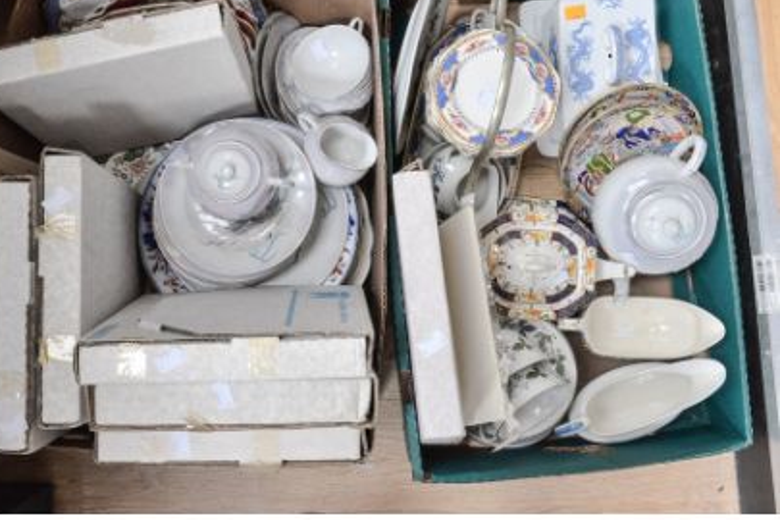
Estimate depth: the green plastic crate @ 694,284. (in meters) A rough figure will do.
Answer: 1.50
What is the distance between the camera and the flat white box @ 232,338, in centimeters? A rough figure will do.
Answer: 109
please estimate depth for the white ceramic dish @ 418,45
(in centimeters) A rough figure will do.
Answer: 134
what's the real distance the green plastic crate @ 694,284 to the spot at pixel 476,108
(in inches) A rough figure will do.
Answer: 15
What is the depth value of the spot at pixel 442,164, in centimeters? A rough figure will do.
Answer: 142
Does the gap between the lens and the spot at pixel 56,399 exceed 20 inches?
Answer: Yes.
